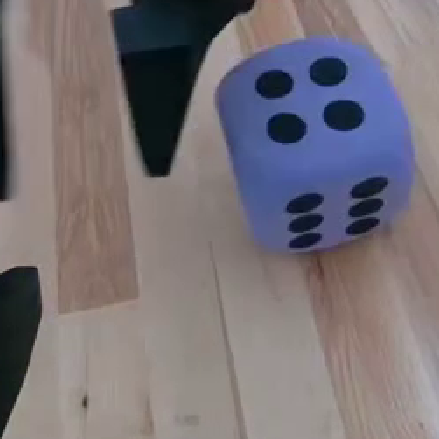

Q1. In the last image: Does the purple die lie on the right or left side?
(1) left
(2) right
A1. 2

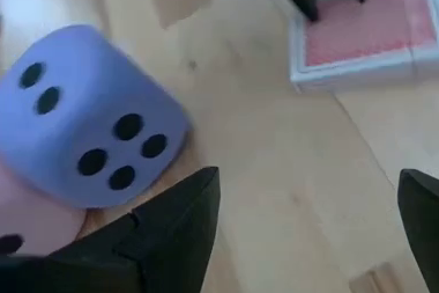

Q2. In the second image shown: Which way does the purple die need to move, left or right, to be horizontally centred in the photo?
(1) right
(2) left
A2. 1

